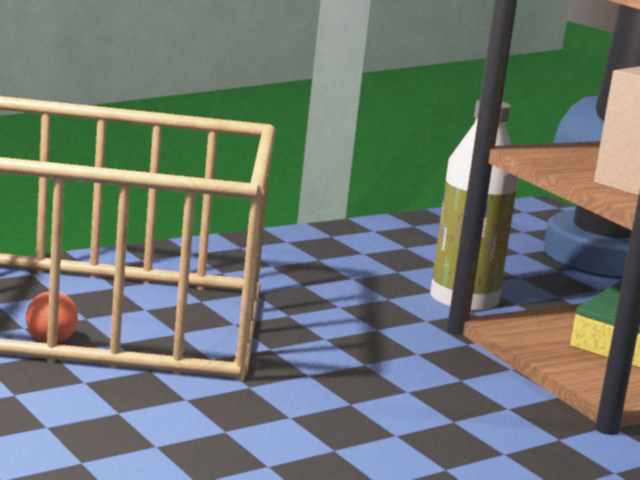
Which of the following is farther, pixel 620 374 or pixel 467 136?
pixel 467 136

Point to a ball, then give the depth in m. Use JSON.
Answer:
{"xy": [41, 317], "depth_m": 1.009}

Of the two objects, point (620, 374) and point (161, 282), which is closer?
point (620, 374)

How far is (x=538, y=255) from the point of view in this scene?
53.73 inches

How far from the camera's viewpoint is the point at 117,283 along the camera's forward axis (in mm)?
978

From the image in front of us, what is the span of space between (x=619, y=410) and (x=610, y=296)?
0.174 m

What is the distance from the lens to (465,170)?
1.163 metres

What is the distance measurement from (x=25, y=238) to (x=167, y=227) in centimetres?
35.9

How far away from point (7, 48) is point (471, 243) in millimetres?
3215

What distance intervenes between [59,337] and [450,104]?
4062 millimetres

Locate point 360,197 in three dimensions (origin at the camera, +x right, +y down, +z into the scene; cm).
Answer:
(11.2, -11.7, 369.7)

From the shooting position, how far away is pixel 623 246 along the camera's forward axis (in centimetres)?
130.9

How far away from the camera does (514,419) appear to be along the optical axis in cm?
98.9

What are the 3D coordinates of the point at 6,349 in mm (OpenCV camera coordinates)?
(-233, 81, 994)

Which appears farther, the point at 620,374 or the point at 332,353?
the point at 332,353

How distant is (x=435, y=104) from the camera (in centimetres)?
495.2

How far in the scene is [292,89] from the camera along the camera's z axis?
16.208 feet

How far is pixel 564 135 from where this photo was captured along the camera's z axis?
4.389 ft
